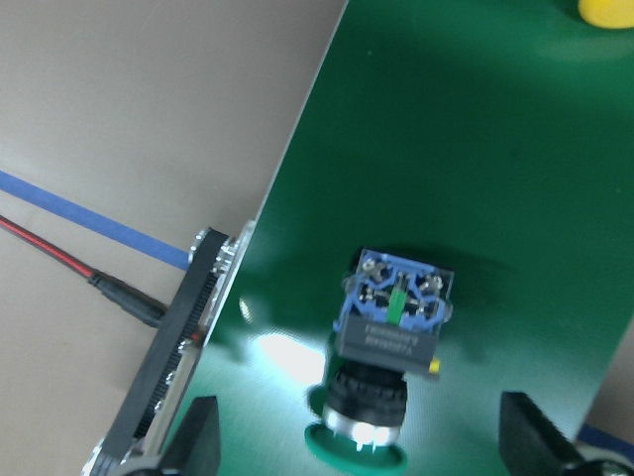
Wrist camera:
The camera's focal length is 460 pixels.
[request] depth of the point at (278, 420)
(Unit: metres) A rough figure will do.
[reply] 0.21
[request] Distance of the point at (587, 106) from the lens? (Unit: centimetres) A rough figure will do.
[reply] 22
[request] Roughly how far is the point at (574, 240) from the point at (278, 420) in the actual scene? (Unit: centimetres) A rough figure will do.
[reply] 16
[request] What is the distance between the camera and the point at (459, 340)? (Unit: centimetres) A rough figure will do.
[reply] 21
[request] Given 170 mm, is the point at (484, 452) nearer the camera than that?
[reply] no
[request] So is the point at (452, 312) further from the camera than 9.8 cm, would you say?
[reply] yes
